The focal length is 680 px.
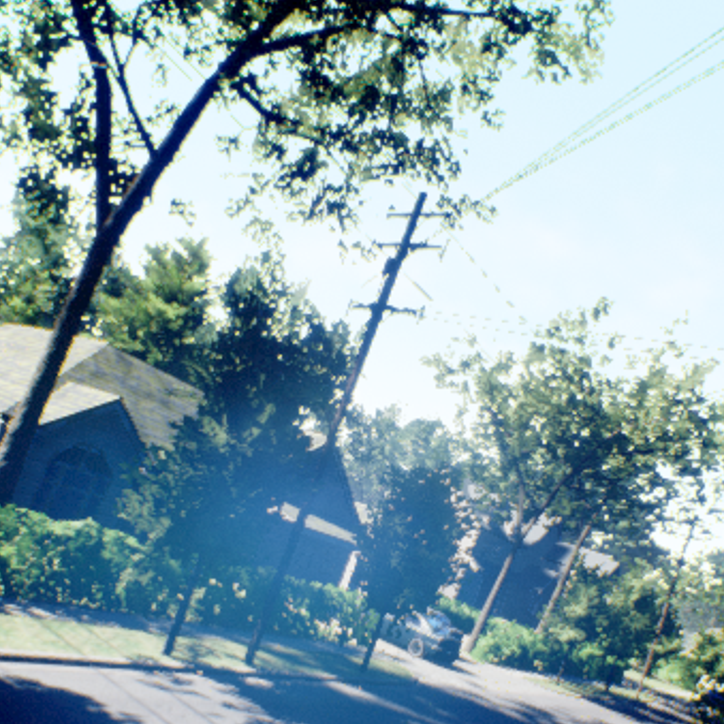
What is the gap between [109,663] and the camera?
11678 millimetres

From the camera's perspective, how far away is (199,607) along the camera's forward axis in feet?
59.2

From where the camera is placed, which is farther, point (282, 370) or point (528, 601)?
point (528, 601)

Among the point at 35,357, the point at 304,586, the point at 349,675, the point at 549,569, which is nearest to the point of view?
the point at 349,675

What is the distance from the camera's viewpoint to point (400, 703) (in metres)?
16.5

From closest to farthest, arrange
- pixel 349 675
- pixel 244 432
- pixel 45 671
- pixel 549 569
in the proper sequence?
1. pixel 45 671
2. pixel 244 432
3. pixel 349 675
4. pixel 549 569

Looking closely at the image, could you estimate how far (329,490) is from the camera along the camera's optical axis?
3552cm

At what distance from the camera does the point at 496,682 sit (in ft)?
83.3

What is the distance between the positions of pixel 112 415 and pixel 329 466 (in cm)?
1328

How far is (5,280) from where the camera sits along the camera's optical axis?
8261cm

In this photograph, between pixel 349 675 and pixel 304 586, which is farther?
pixel 304 586

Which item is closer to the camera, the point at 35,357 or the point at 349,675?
the point at 349,675

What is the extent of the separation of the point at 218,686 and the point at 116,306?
58.7m

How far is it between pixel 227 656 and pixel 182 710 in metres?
4.21

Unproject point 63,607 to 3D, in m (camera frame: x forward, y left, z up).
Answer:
(14.20, 6.46, -5.39)

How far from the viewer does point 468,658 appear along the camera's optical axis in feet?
98.6

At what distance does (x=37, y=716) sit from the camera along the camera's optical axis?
8.61 metres

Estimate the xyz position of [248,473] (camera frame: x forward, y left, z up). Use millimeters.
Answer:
(13537, 2261, -2338)

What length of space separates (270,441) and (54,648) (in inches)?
213

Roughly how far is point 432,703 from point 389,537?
4834 millimetres

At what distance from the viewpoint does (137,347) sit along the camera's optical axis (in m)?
65.3

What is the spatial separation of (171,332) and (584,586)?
1812 inches

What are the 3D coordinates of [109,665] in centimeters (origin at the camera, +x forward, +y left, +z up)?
(1167, 456, -553)
